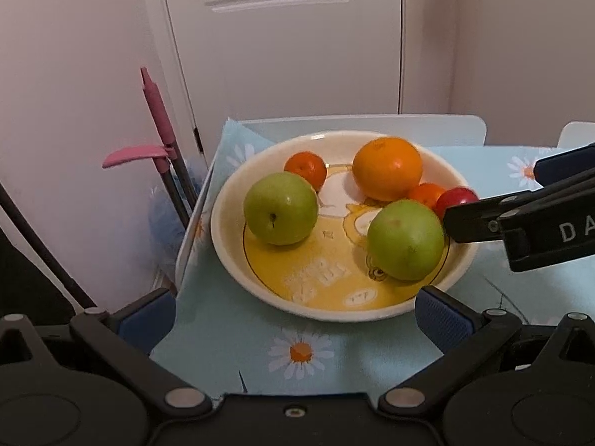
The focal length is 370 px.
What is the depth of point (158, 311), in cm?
12.2
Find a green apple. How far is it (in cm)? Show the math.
Pixel: (280, 206)
Edge pixels: (243, 208), (317, 208)
Size in pixels = 317 − 243 = 74 px
Real size ≈ 5.2 cm
Depth = focal length × real size ÷ size in pixels = 370 × 5.2 ÷ 74 = 26.0 cm
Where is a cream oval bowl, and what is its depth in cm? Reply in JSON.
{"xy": [311, 274], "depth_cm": 25.7}
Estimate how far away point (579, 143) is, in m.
0.341
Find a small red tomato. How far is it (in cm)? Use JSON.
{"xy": [464, 193], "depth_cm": 23.4}
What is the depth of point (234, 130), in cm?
34.0
